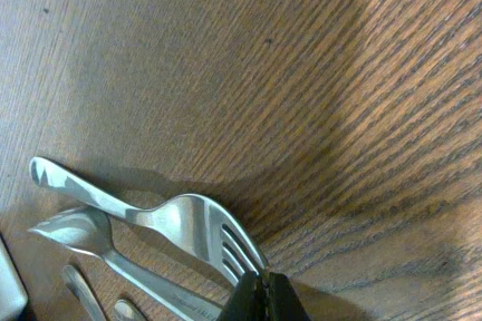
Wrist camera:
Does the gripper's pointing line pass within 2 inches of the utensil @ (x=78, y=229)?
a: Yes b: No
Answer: b
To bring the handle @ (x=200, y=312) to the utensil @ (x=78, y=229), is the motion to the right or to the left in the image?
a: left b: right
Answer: a
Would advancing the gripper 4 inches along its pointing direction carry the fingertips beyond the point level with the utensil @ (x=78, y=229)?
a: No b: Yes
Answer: b
